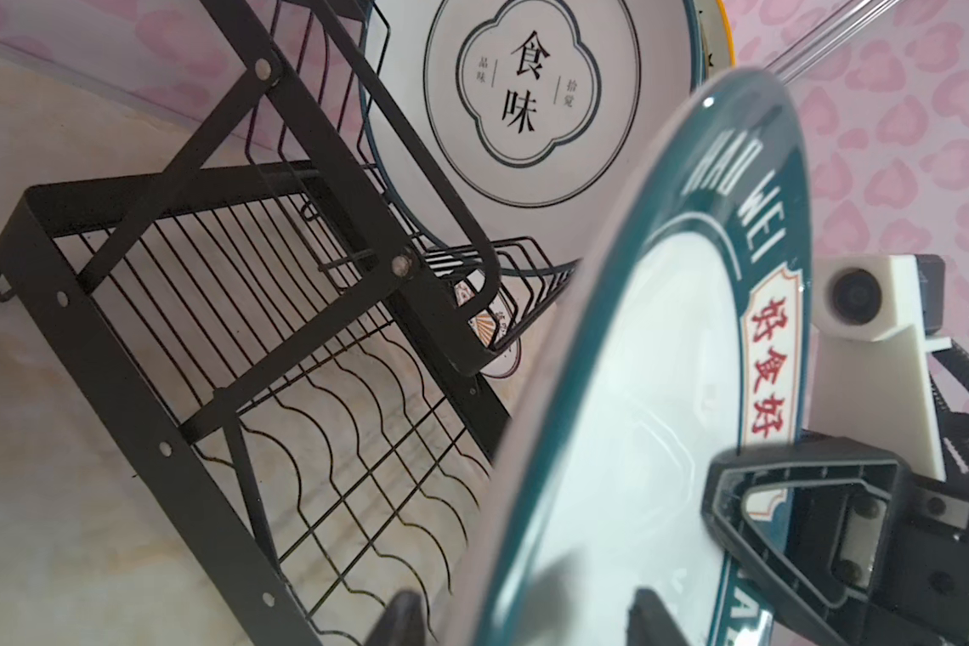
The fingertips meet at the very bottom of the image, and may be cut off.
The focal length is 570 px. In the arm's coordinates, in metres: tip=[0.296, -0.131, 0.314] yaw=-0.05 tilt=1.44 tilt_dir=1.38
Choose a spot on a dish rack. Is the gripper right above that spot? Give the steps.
Dish rack: at (353, 442)
Going straight down, the gripper lands: below the image
Gap right in the image ≈ 0.112 m
Gap up in the image ≈ 0.260 m
Image right, in the arm's axes = (cos(yaw), sin(yaw)) = (cos(-0.05), sin(-0.05)) = (0.999, -0.050)
Image up, in the arm's axes = (-sin(yaw), cos(yaw)) = (0.050, 0.999)
Move = gap right × image right + gap up × image up = 0.112 × (0.999, -0.050) + 0.260 × (0.050, 0.999) = (0.125, 0.254) m
Goal = tip + move = (0.296, -0.131) + (0.125, 0.254) = (0.421, 0.123) m
Length of the move = √(0.125² + 0.254²) = 0.283 m
Lined up (within 0.02 m)? 0.283 ≥ 0.02, so no
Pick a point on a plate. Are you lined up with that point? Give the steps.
Plate: at (535, 56)
Going straight down, the gripper lands: below the image
Gap right in the image ≈ 0.006 m
Gap up in the image ≈ 0.287 m
Image right, in the arm's axes = (cos(yaw), sin(yaw)) = (cos(-0.05), sin(-0.05)) = (0.999, -0.050)
Image up, in the arm's axes = (-sin(yaw), cos(yaw)) = (0.050, 0.999)
Move = gap right × image right + gap up × image up = 0.006 × (0.999, -0.050) + 0.287 × (0.050, 0.999) = (0.020, 0.286) m
Goal = tip + move = (0.296, -0.131) + (0.020, 0.286) = (0.316, 0.155) m
Length of the move = √(0.020² + 0.286²) = 0.287 m
Lined up (within 0.02 m)? 0.287 ≥ 0.02, so no
